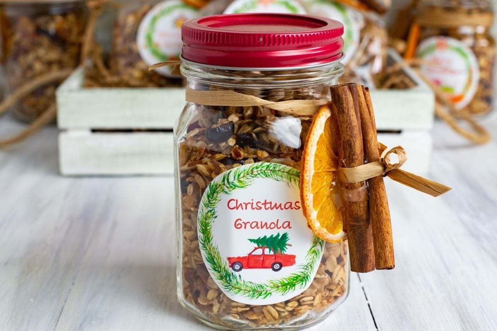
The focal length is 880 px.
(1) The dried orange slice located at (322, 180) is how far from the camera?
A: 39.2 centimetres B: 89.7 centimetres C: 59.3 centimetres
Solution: A: 39.2 centimetres
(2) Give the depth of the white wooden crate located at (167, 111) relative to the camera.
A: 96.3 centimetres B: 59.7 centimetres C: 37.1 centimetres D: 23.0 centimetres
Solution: B: 59.7 centimetres
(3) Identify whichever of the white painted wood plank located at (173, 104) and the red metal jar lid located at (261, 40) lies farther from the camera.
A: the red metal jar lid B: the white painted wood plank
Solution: B: the white painted wood plank
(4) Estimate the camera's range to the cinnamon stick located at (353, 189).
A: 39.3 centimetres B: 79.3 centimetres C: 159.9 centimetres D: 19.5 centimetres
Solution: A: 39.3 centimetres
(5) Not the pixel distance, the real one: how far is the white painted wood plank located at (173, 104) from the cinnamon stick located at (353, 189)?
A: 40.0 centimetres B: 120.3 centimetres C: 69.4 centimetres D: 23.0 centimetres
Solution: D: 23.0 centimetres
